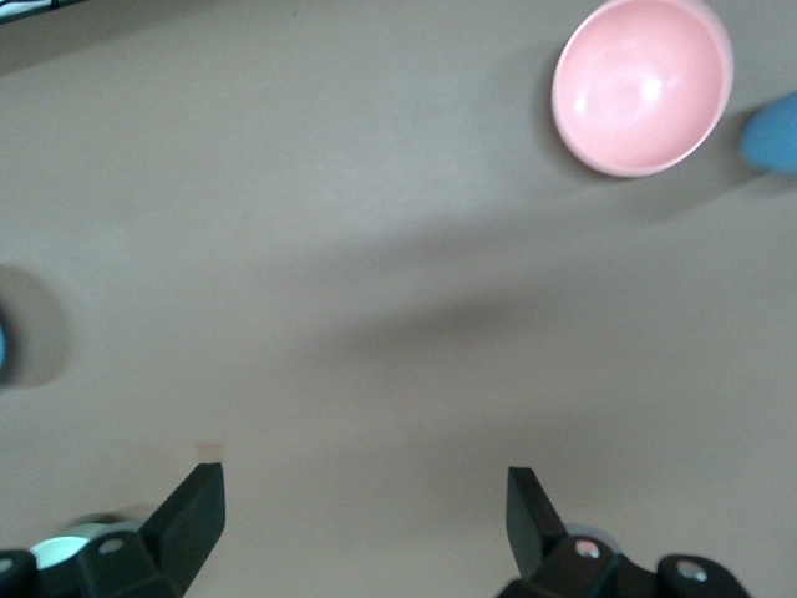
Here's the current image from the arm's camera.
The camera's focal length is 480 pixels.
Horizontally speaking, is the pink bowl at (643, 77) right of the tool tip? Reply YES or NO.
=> YES.
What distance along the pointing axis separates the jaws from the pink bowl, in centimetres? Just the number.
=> 27.1
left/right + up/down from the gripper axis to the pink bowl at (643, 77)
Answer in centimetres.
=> right 22.0; up 22.1
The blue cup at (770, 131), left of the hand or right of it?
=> right
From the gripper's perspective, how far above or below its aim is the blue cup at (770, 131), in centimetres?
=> up 17.1
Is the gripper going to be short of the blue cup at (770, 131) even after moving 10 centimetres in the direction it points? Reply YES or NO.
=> YES.
